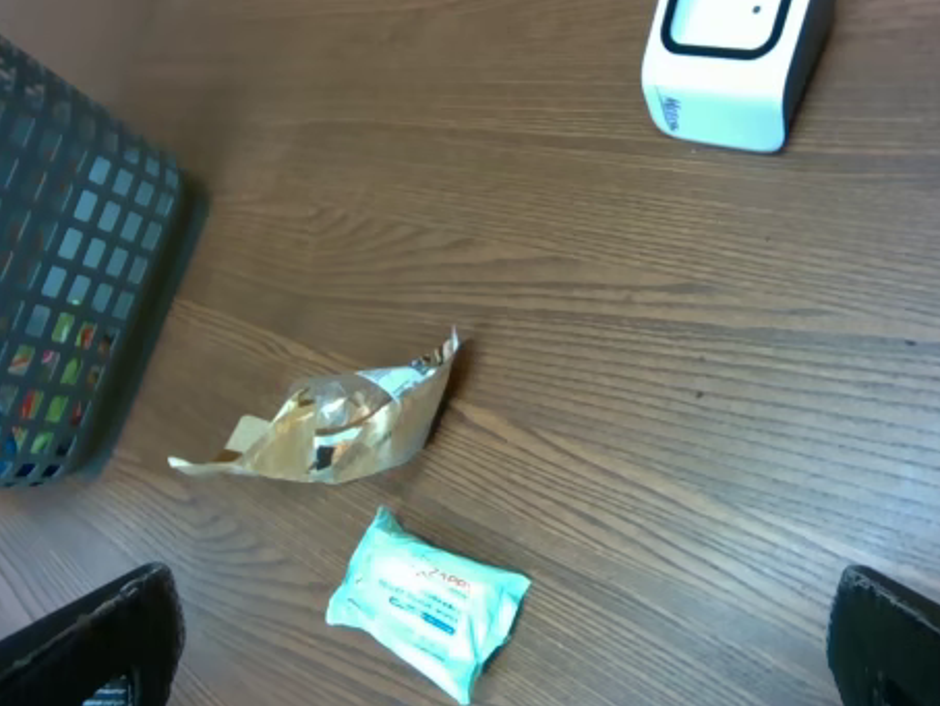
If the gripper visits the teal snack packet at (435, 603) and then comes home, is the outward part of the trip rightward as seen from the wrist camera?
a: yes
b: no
b

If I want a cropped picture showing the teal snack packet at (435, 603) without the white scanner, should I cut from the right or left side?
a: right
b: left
a

